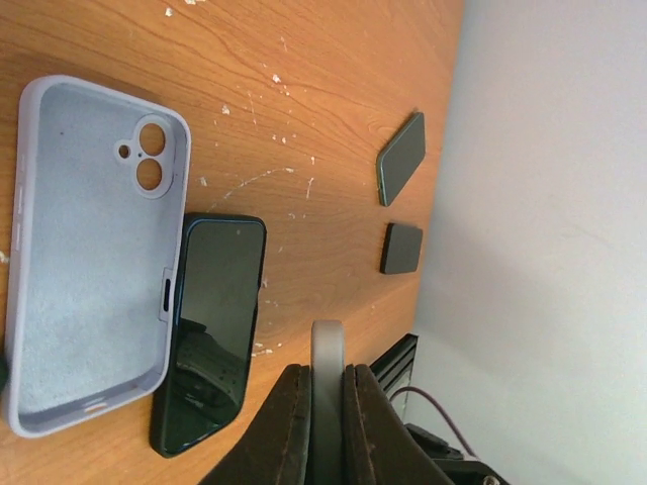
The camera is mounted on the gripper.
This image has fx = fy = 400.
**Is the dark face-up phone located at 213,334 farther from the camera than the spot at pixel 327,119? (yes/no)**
no

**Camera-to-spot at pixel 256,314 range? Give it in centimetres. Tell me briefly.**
It's roughly 28.6 cm from the lens.

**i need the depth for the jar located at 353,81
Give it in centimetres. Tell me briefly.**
There isn't a jar in this view.

